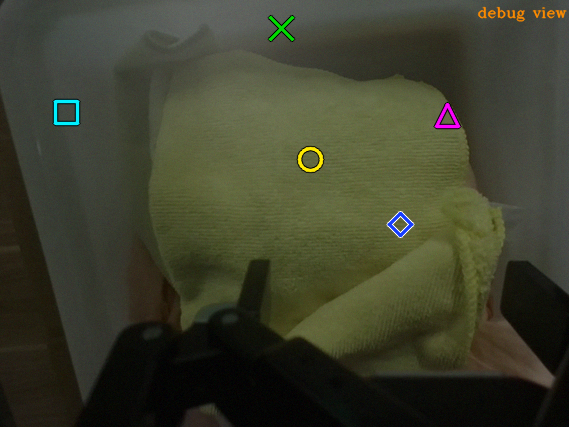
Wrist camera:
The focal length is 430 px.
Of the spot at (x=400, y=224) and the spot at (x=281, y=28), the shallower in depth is the spot at (x=400, y=224).
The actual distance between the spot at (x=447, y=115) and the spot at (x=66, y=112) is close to 202 mm.
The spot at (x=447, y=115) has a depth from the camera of 224 mm.
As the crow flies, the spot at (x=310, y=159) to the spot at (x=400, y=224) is 54 mm.
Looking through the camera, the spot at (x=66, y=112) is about 239 mm away.
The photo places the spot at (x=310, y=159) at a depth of 215 mm.
